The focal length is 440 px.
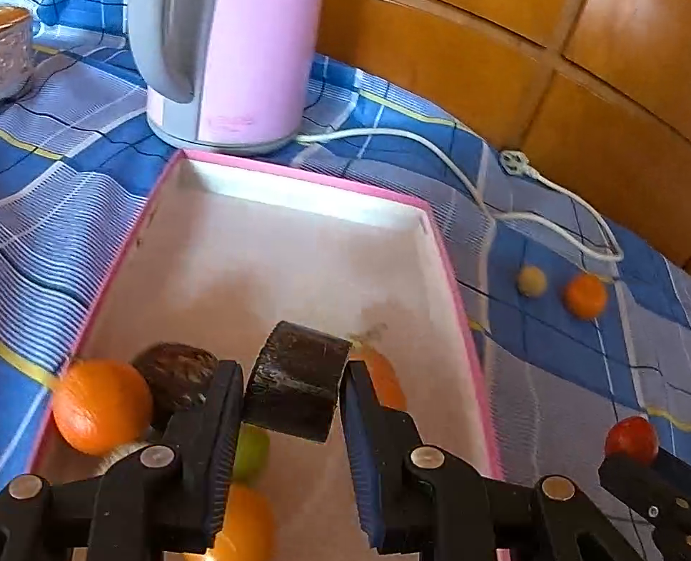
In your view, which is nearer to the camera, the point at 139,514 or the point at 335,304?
the point at 139,514

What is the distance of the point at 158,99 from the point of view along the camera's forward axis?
12.15 inches

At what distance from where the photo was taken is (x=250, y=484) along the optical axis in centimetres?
17.0

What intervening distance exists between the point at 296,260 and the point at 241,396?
0.568 feet

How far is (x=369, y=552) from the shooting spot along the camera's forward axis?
16.3cm

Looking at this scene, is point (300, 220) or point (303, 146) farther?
point (303, 146)

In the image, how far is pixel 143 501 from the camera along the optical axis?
6.1 centimetres

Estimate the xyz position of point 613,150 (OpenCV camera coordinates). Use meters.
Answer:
(0.362, -0.164, 0.486)

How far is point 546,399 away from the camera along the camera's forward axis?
0.880 feet

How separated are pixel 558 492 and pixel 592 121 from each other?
54.4cm

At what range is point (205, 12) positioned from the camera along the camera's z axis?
0.816 ft

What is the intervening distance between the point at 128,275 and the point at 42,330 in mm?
56

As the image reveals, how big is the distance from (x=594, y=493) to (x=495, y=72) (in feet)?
1.474

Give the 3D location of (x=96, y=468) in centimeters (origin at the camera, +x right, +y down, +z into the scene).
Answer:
(-9.8, 7.9, 14.6)

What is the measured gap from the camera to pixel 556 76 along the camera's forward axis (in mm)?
449

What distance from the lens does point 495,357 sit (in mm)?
277

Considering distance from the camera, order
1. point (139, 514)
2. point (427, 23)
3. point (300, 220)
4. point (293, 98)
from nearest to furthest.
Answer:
point (139, 514) < point (300, 220) < point (293, 98) < point (427, 23)
